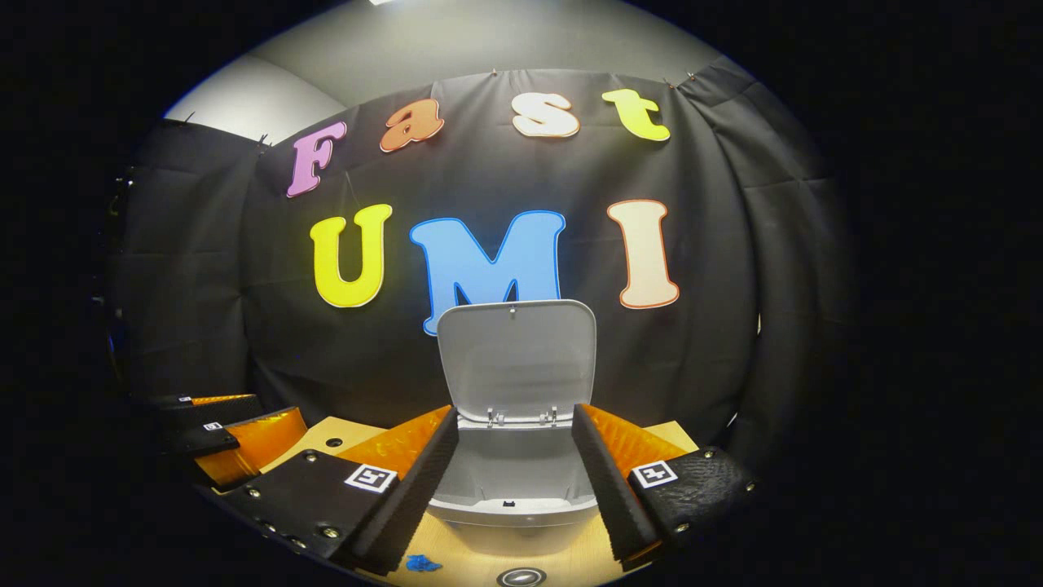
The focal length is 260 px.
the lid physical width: 0.197m
